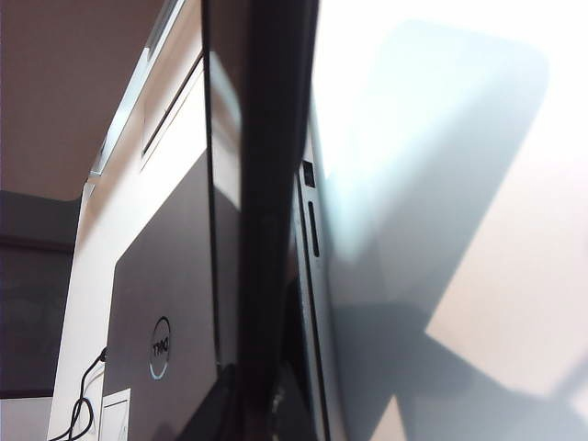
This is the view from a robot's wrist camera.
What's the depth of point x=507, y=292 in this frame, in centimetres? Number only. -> 11.0
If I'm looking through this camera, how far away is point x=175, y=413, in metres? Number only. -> 0.238
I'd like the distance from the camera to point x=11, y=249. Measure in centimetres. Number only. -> 269.1
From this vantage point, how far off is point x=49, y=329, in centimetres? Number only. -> 265.1
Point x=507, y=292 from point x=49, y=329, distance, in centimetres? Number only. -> 309.5
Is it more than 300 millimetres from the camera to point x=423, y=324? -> No.
